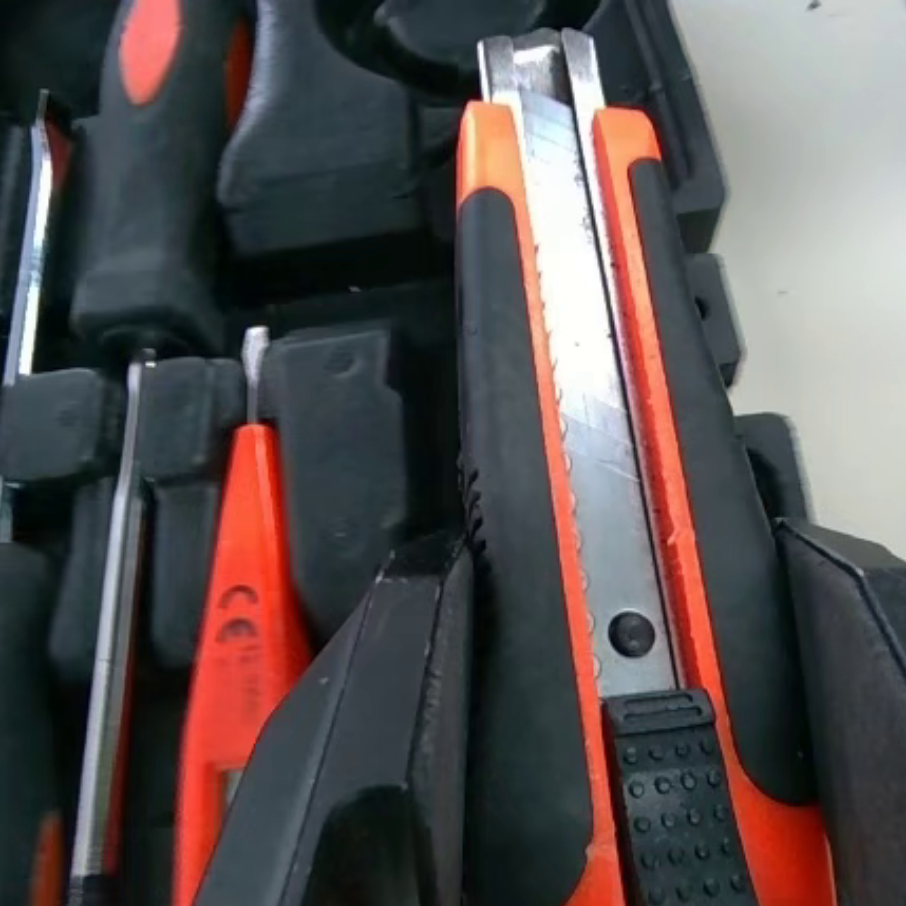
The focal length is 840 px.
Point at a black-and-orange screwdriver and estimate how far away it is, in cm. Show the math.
Pixel: (252, 659)
Edges: (202, 629), (306, 646)
Span in pixels = √((306 − 202)² + (646 − 629)²) = 105 px
Physical span ≈ 1.4 cm
Depth = focal length × physical span ÷ span in pixels = 840 × 1.4 ÷ 105 = 11.2 cm
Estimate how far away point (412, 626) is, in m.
0.072
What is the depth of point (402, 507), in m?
0.120
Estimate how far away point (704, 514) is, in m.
0.090
